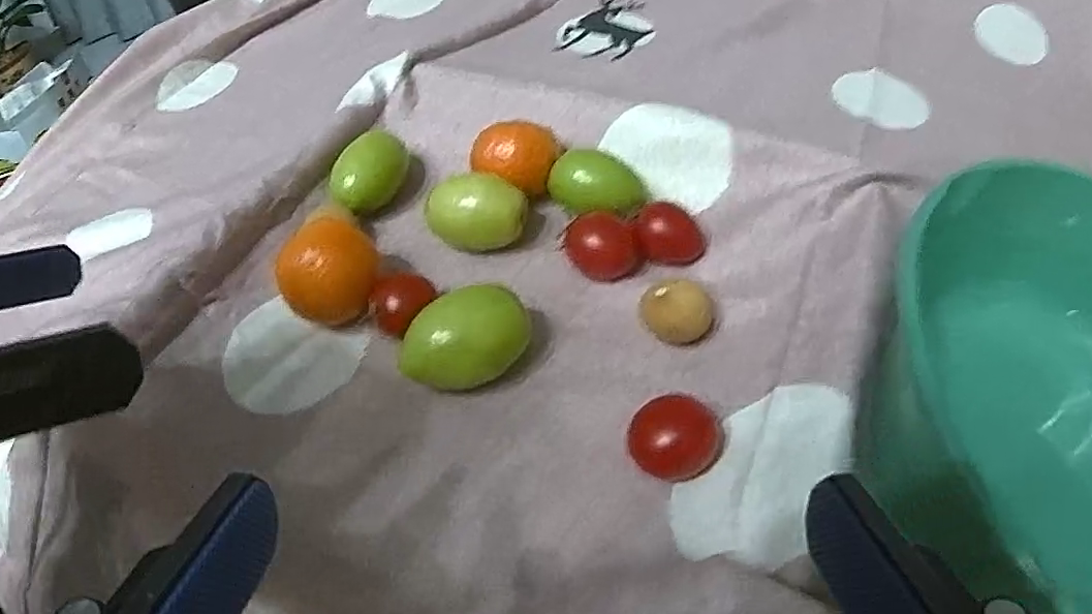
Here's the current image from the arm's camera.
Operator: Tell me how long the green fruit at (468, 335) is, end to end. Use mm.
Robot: 51 mm
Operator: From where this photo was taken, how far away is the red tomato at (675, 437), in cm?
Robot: 19.9 cm
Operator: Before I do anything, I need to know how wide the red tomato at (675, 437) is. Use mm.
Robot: 30 mm
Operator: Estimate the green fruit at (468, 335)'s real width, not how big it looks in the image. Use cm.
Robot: 3.6 cm
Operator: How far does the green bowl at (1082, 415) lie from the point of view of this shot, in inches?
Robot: 8.0 in
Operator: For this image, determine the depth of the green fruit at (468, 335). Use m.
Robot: 0.224 m
